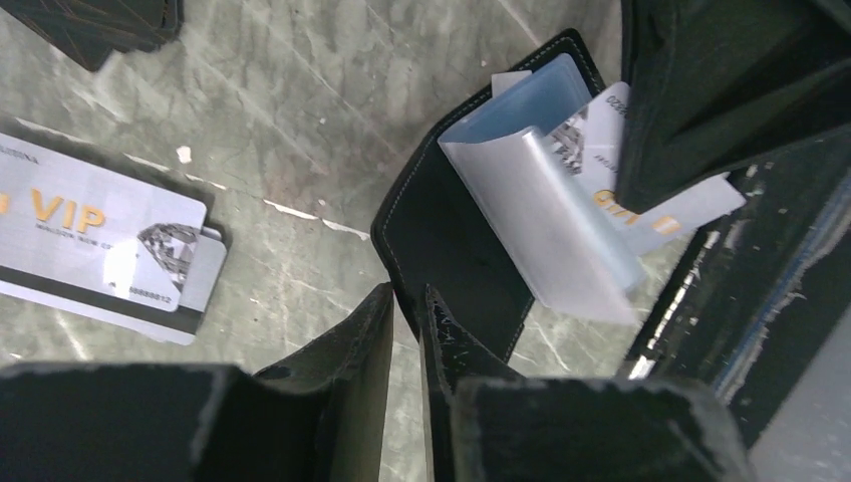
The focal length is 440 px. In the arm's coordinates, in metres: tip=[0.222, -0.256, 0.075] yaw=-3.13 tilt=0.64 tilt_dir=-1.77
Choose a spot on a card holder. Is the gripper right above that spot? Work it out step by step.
Card holder: pixel (436, 241)
Spot straight below the gripper: (402, 281)
Gap right in the picture ~ 0.015 m
Gap up in the picture ~ 0.011 m
Picture right, in the arm's axes = (cos(yaw), sin(yaw)) = (cos(-3.13), sin(-3.13)) = (-1.000, -0.012)
Picture up, in the arm's axes = (-sin(yaw), cos(yaw)) = (0.012, -1.000)
Move = gap right * picture right + gap up * picture up = 0.015 * (-1.000, -0.012) + 0.011 * (0.012, -1.000) = (-0.015, -0.011) m
Target = tip + move = (0.222, -0.256) + (-0.015, -0.011) = (0.207, -0.267) m
Length of the move = sqrt((-0.015)**2 + (-0.011)**2) = 0.019 m
Lined up (within 0.02 m)? 0.019 < 0.02, so yes
